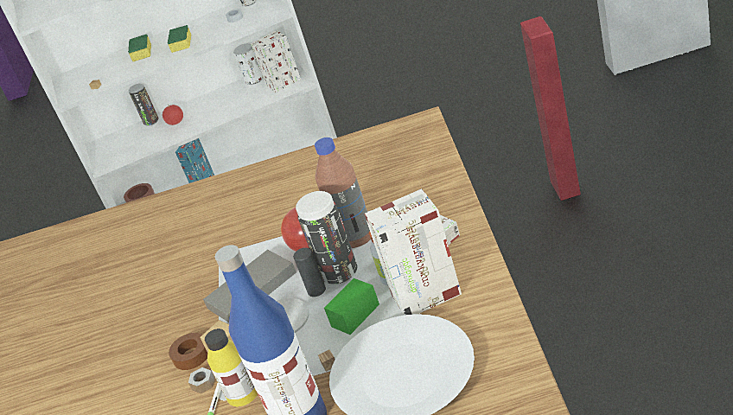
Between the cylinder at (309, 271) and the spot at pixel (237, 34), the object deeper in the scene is the spot at pixel (237, 34).
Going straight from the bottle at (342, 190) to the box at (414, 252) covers 0.2 m.
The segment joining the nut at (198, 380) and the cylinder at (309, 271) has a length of 0.2 m.
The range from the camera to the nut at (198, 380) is 1.5 m.
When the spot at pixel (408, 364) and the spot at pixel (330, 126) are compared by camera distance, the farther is the spot at pixel (330, 126).
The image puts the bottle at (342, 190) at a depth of 1.6 m.
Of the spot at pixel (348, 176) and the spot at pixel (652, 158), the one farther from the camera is the spot at pixel (652, 158).
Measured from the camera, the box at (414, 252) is 1.4 m away.
